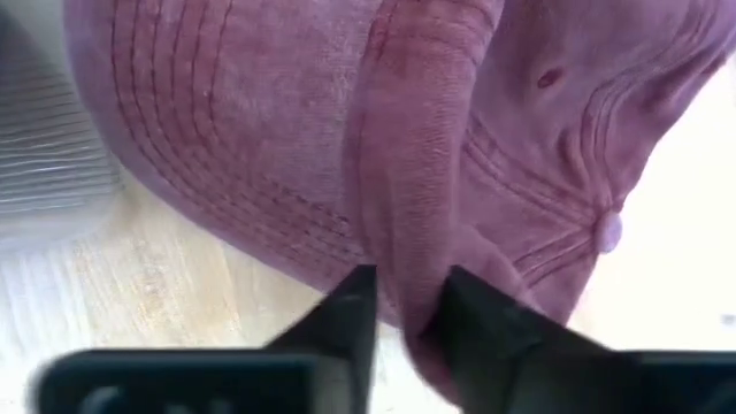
Work out how far the spot at column 674, row 263 is from the camera's viewpoint.
approximately 17.3cm
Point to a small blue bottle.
I can't spot any small blue bottle.
In this picture, how far from the camera is the maroon hat @ column 401, row 248?
approximately 9.4cm
In this picture, how far from the camera is the spot at column 91, row 97?
approximately 10.7cm
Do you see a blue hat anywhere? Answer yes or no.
no
